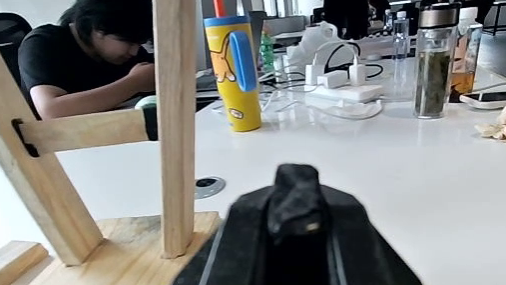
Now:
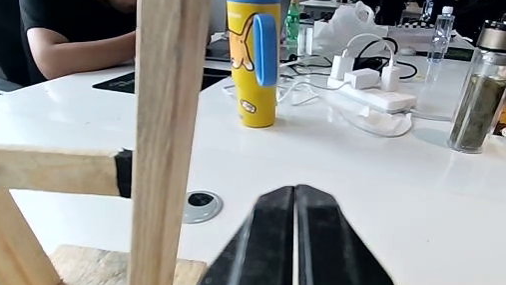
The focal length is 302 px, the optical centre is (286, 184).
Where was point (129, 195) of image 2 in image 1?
[156, 139]
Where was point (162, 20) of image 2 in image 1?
[168, 0]
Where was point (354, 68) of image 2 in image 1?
[325, 72]
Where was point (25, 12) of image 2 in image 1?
[26, 74]
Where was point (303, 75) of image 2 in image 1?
[282, 89]
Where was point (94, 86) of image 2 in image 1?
hidden
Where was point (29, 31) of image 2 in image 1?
[32, 89]
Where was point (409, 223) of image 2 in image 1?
[384, 171]
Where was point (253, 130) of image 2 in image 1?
[243, 134]
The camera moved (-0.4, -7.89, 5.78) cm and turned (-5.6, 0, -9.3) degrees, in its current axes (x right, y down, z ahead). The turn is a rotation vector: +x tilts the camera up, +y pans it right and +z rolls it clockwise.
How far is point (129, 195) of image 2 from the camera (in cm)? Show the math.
Same point in image 1: (156, 139)
Lens distortion: small
Without the rotation = (156, 139) rotated by (5.6, 0, 9.3) degrees = (165, 87)
Parallax in y = 87 - 195 = -108 px
Pixels from centre = 87 - 184 = -97 px
Depth = (focal length * move down - pixels from centre * move ahead) / parallax = (302 * (-7.89) - (-97) * 5.78) / (-108) = (-2382.78 - (-560.66)) / (-108) = -1822.12 / (-108) = 16.9 cm
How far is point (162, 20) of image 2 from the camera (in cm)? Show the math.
Same point in image 1: (168, 0)
Lens distortion: small
Without the rotation = (168, 0) rotated by (5.6, 0, 9.3) degrees = (196, -62)
Parallax in y = -62 - 20 = -82 px
Pixels from centre = -62 - 184 = -246 px
Depth = (focal length * move down - pixels from centre * move ahead) / parallax = (302 * (-7.89) - (-246) * 5.78) / (-82) = (-2382.78 - (-1421.88)) / (-82) = -960.9 / (-82) = 11.7 cm
